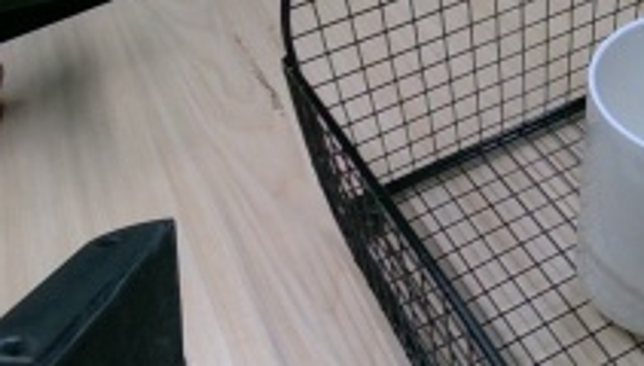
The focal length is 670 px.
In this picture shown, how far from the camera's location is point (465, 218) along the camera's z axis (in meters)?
0.307

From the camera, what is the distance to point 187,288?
0.321 meters

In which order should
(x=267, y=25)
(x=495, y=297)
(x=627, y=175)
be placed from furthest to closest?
(x=267, y=25) > (x=495, y=297) > (x=627, y=175)

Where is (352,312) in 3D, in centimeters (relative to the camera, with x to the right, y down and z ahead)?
(1.4, 5.7, 29.2)

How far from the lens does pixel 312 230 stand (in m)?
0.329

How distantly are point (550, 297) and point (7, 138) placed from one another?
0.344 meters

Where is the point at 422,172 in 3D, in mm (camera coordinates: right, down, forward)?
(51, -5, 330)

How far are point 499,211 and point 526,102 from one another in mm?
81

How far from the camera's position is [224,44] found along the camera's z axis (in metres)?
0.458

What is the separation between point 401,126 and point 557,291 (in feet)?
0.441

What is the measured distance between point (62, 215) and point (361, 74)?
0.189m

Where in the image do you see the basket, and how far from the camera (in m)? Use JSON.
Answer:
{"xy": [410, 239], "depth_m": 0.184}

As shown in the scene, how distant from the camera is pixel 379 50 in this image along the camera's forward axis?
418mm

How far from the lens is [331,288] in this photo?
0.304 m

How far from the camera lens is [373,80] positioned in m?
0.398

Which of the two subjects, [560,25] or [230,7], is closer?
[560,25]

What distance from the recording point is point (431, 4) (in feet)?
1.444

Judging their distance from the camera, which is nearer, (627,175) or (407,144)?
(627,175)
